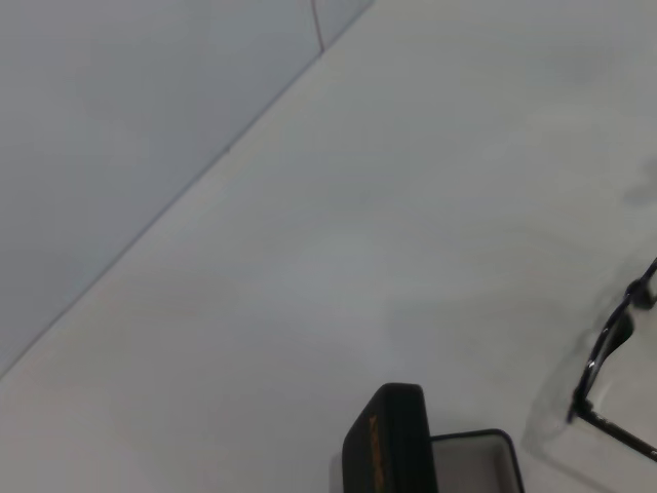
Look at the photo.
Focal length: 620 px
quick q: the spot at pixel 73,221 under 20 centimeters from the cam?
no

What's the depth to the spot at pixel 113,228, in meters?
~0.405 meters

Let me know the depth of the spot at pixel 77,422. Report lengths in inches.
~13.9 inches

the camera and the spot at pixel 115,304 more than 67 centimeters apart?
no

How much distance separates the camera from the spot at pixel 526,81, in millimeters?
~462 millimeters

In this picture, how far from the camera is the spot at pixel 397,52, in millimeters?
~512 millimeters

